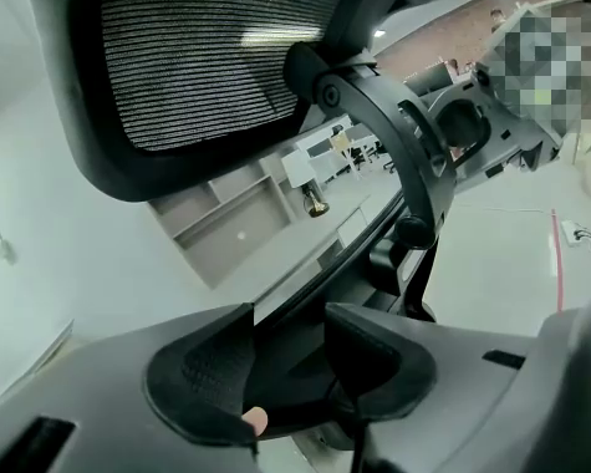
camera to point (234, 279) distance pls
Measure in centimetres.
91.9 centimeters
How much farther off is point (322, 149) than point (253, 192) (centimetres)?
272.0 centimeters
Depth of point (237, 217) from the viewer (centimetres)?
103.5 centimeters
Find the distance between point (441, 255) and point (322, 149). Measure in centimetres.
328.9 centimeters
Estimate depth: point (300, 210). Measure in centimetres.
114.4 centimeters
